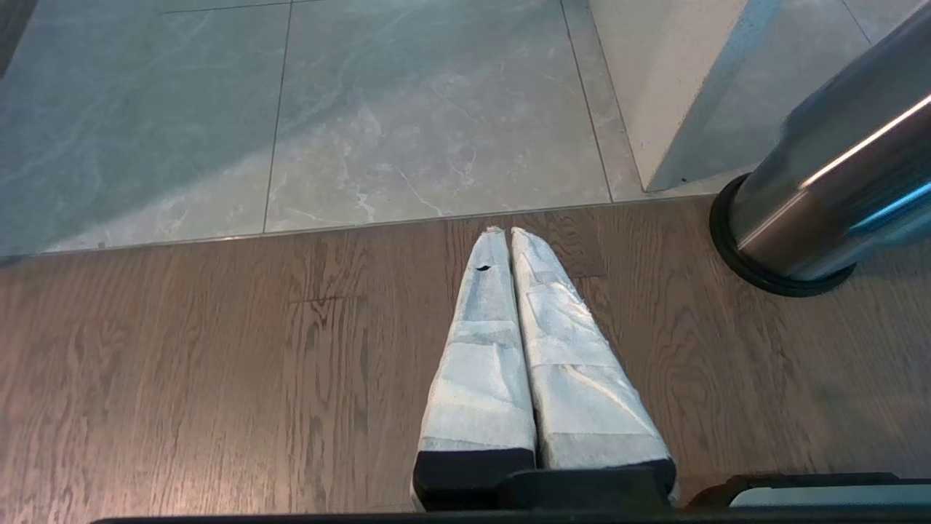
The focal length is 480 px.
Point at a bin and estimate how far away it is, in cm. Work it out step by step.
Position in the image: (821, 196)
Edge pixels: (803, 101), (910, 235)
Span in pixels = √((910 − 803)² + (235 − 101)²) = 171 px
Physical span ≈ 20.7 cm
Distance = focal length × physical span / span in pixels = 480 × 20.7 / 171 = 58.1 cm
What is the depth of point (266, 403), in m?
0.696
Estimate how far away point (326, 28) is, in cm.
103.4
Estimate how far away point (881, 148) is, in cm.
49.6
